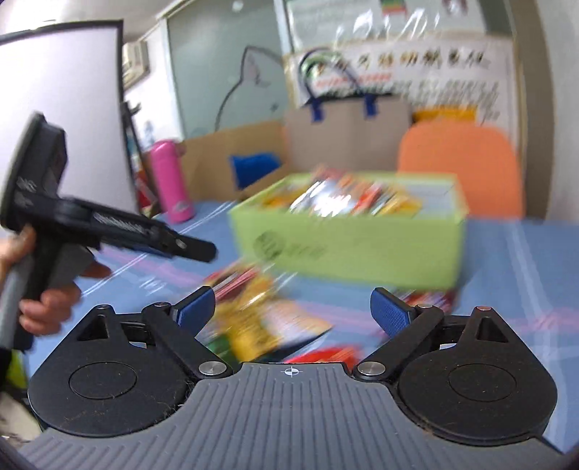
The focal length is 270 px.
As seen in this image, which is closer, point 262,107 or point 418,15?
point 418,15

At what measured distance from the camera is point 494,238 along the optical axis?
1.106ft

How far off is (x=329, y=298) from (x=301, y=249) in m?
0.070

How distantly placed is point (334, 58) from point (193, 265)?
967 millimetres

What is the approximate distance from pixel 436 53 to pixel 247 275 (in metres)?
0.986

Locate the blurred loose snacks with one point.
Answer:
[253, 307]

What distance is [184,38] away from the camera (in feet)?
4.099

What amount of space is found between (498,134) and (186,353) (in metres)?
0.794

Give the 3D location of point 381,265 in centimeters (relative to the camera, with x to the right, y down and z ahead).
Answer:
(9.4, 3.9, 28.5)

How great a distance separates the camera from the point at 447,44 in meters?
0.684

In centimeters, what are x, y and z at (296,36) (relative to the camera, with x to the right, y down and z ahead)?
(0.2, -83.4, 94.6)

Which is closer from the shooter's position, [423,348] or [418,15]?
[423,348]

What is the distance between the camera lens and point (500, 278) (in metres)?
0.261

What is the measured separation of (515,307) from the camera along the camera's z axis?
0.698 feet

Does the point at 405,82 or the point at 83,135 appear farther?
the point at 405,82

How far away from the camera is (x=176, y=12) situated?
1185mm

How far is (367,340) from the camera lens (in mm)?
236

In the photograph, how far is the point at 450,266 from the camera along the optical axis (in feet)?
0.806
